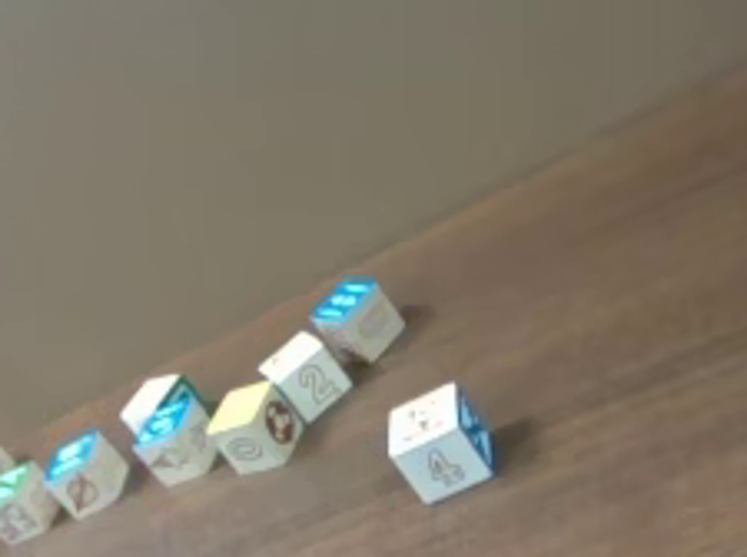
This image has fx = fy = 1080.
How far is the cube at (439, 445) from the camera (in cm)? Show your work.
Physical size ≈ 4.0 cm
Opposite edges: (415, 398), (462, 490)
Apparent size = √((462 - 415)² + (490 - 398)²) = 103 px
Depth = focal length × physical size / apparent size = 1080 × 4.0 / 103 = 41.9 cm
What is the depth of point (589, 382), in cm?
43.2
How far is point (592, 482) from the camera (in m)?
0.383
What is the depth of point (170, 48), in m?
0.609
